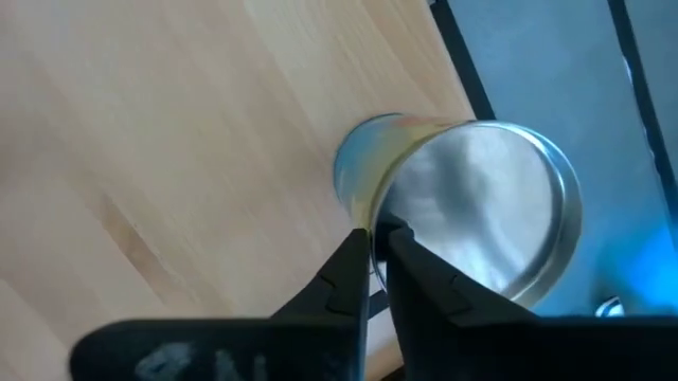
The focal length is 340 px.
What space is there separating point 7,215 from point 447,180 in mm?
372

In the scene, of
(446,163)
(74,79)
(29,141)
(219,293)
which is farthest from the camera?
(29,141)

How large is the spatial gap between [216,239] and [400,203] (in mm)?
116

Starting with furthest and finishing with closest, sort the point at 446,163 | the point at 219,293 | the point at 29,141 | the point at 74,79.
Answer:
1. the point at 29,141
2. the point at 219,293
3. the point at 74,79
4. the point at 446,163

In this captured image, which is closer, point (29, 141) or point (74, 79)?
point (74, 79)

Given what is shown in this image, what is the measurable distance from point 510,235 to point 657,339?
0.275 ft

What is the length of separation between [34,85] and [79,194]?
0.592ft

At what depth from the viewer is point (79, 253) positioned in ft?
1.019

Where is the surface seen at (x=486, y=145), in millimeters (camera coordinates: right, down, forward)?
(46, -13, 104)

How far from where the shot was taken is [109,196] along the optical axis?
170 mm

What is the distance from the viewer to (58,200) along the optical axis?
11.76 inches

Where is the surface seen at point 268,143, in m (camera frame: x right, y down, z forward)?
(-0.036, -0.024, 0.178)

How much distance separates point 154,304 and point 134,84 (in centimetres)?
25.1

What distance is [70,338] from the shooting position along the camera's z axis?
323 mm

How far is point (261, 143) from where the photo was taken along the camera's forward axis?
17.7 cm

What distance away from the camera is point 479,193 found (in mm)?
108

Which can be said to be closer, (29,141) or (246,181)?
(246,181)

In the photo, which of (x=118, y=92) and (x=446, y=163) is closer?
(x=446, y=163)

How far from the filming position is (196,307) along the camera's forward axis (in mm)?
189

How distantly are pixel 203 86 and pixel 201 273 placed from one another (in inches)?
3.88

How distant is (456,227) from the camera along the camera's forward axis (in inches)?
4.35

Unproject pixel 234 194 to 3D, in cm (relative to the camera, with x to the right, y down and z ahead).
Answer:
(-5.4, 0.3, 18.0)

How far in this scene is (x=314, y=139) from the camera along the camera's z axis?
0.182 metres
